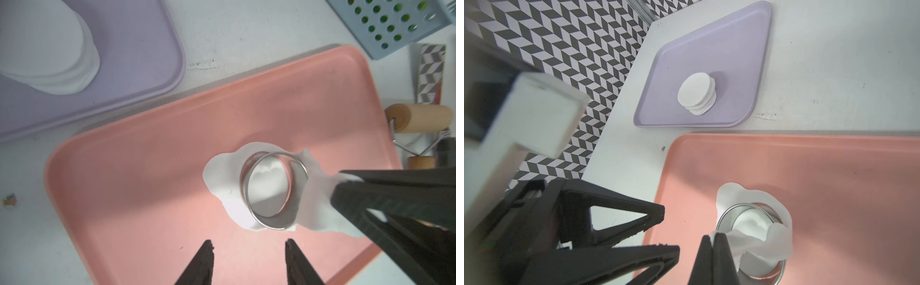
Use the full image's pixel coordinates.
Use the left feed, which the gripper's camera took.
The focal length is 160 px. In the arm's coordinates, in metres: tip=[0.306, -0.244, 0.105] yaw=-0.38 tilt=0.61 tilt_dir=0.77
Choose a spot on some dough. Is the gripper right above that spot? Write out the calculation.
Dough: at (222, 183)
Where the gripper would land: (216, 203)
Offset right in the image ≈ 0.007 m
Offset up in the image ≈ 0.021 m
Image right, in the arm's axes = (cos(yaw), sin(yaw)) = (cos(-0.38), sin(-0.38)) = (0.929, -0.371)
Image up, in the arm's axes = (-sin(yaw), cos(yaw)) = (0.371, 0.929)
Move = offset right · image right + offset up · image up = 0.007 · (0.929, -0.371) + 0.021 · (0.371, 0.929) = (0.014, 0.017) m
New position = tip + move = (0.306, -0.244) + (0.014, 0.017) = (0.320, -0.227) m
Length of the move = √(0.014² + 0.017²) = 0.022 m
Lined up (within 0.02 m)? 0.022 ≥ 0.02, so no
